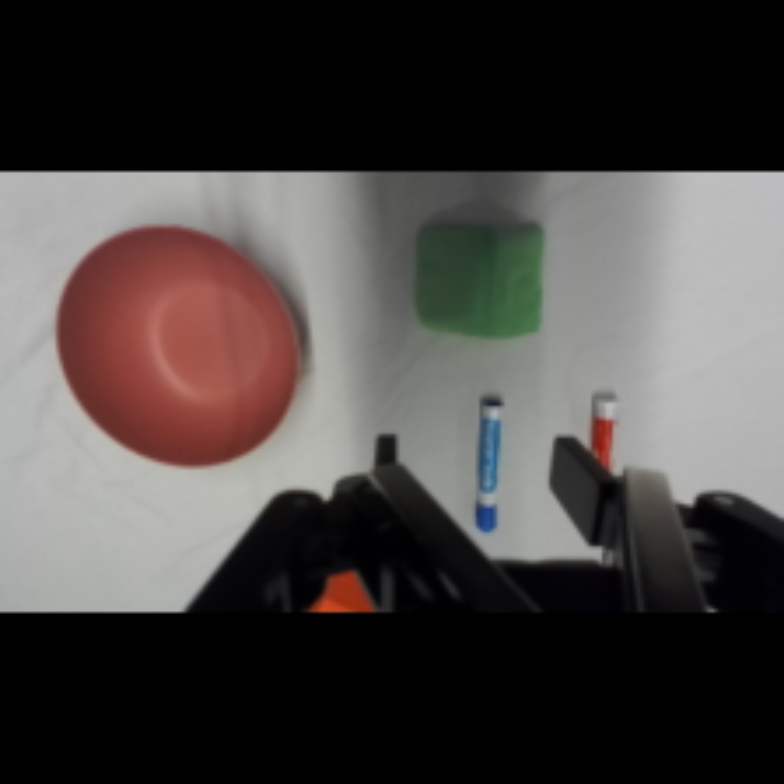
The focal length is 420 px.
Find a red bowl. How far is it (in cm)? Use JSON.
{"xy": [176, 344], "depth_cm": 35.3}
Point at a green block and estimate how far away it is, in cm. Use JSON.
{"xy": [481, 274], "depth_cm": 32.2}
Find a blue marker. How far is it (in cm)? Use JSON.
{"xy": [491, 460], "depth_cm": 36.7}
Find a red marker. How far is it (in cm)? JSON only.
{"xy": [603, 425], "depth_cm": 35.9}
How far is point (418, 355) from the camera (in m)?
0.360
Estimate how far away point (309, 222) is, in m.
0.336
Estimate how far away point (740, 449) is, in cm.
37.7
